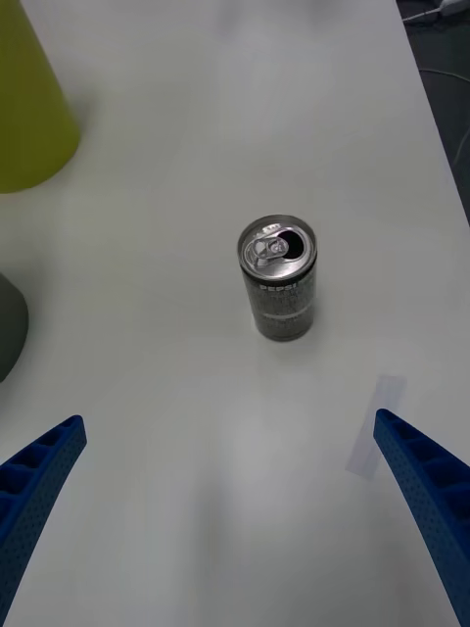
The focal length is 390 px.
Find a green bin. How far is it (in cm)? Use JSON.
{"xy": [29, 108], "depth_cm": 41.7}
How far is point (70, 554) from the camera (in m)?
0.285
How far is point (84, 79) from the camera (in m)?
0.563
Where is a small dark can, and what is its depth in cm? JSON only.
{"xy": [278, 281], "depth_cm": 24.4}
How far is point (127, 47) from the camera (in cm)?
58.4
